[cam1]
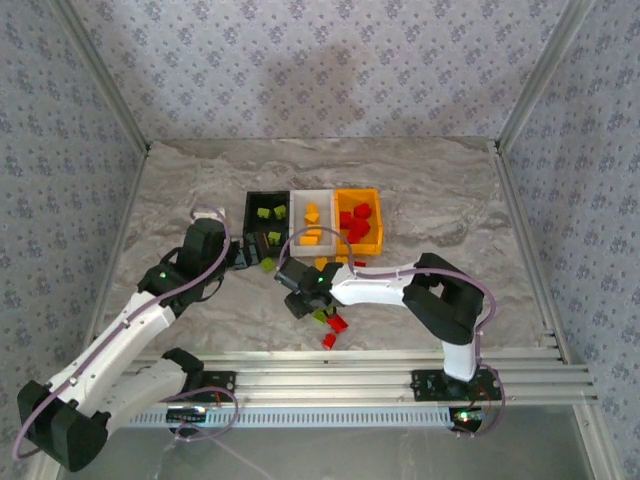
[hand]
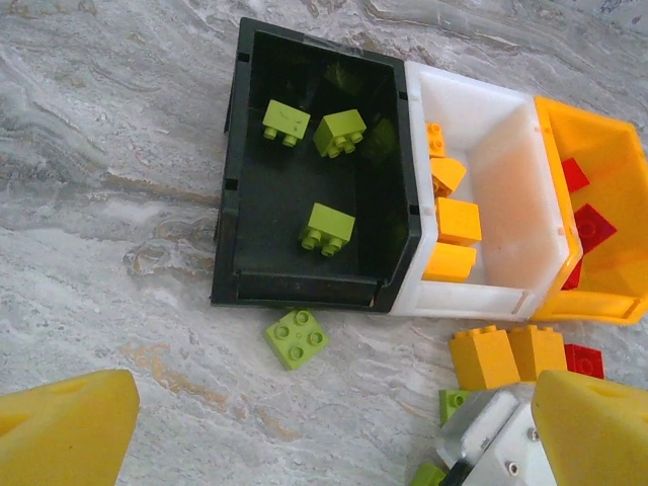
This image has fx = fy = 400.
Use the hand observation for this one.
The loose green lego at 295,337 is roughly 1.3 inches across.
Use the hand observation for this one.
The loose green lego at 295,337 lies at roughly 10.2 inches from the camera.
